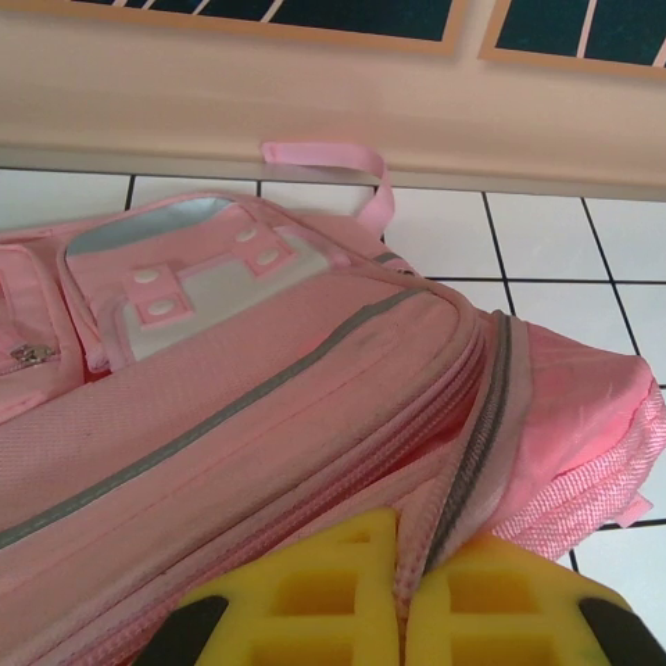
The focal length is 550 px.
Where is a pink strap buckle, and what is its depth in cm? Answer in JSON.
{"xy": [158, 299], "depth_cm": 35.6}
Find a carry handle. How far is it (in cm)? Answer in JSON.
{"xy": [347, 156], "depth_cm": 48.5}
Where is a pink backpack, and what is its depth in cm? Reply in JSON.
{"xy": [201, 378], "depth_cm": 29.8}
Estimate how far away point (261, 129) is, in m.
0.466
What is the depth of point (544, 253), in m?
0.479
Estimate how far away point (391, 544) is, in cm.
7.7
